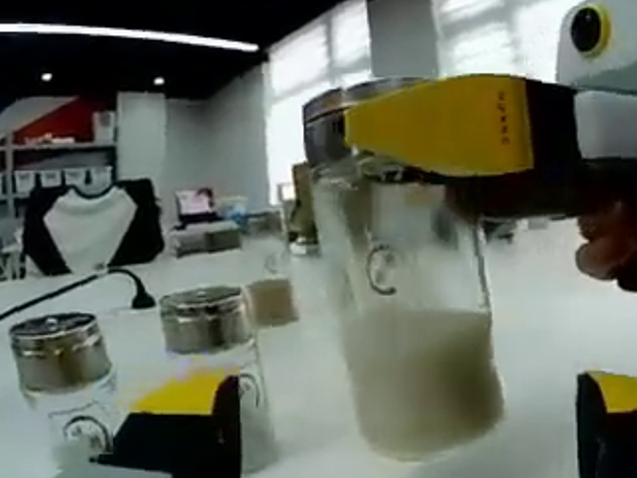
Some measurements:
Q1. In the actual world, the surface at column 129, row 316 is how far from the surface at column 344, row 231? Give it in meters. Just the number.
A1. 0.486

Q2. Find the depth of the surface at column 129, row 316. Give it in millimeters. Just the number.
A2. 511

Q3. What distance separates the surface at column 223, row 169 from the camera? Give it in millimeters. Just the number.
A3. 5241

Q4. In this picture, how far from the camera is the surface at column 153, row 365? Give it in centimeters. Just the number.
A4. 33.6

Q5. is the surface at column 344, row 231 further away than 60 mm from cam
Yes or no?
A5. Yes.

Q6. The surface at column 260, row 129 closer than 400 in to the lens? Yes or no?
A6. Yes.

